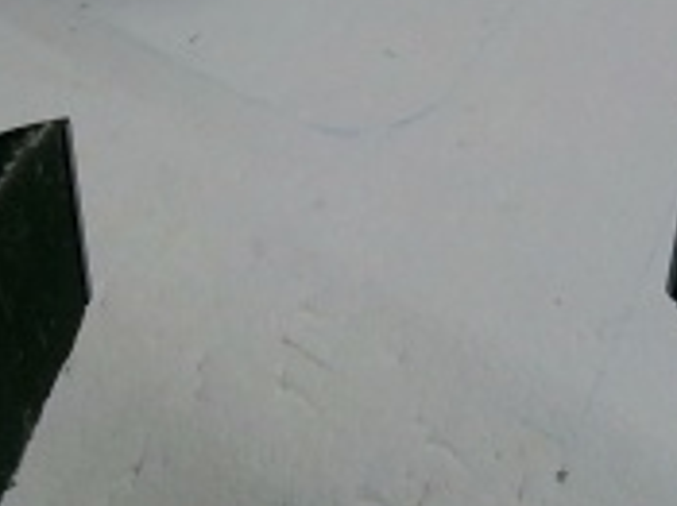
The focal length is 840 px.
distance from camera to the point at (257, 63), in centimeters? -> 25.2 centimeters.
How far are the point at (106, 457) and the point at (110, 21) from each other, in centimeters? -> 14.6 centimeters.
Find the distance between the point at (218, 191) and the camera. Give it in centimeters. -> 21.8 centimeters.
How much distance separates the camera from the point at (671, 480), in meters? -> 0.182 meters.
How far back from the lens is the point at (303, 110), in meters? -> 0.241 meters.
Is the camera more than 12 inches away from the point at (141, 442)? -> No.
